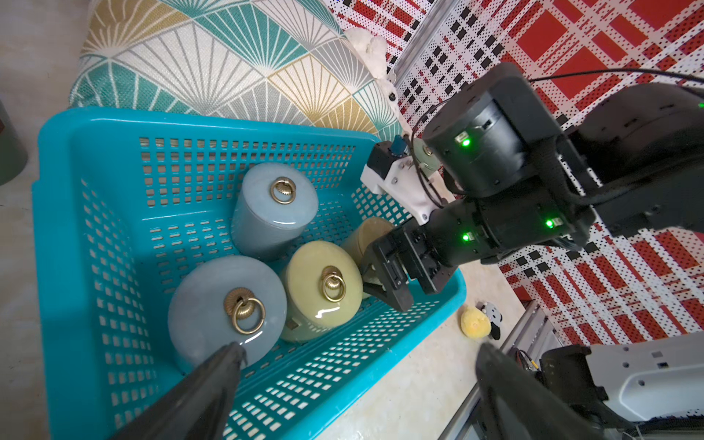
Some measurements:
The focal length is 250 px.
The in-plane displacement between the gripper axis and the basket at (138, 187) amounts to 0.205 m left and 0.007 m up.
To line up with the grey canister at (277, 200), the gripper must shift left.
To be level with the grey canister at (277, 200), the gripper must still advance 0.160 m.
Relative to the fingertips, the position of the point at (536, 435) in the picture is lower.
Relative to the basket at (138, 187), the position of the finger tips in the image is lower.
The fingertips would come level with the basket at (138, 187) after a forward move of 0.158 m.
